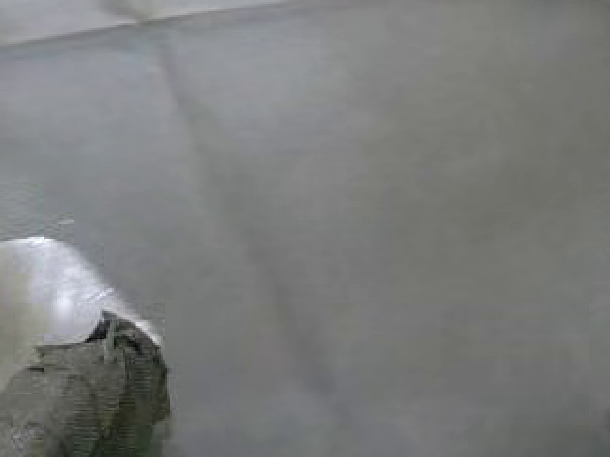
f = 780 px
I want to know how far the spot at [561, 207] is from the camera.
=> 6.2 inches
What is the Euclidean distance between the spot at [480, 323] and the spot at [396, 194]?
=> 1.5 inches
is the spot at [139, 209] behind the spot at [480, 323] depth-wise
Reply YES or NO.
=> YES
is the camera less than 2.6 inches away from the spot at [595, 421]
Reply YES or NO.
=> NO
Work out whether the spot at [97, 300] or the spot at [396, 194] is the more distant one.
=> the spot at [396, 194]
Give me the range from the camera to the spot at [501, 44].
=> 8.1 inches
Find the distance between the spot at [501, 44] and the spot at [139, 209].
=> 4.3 inches
